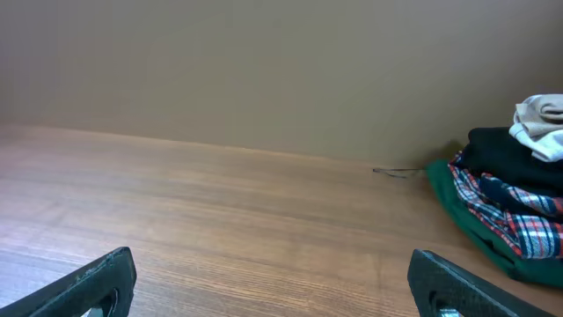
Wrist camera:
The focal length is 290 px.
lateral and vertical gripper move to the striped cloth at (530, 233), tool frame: 27.9 centimeters to the right / 13.6 centimeters down.
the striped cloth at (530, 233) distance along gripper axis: 18.1 centimeters.
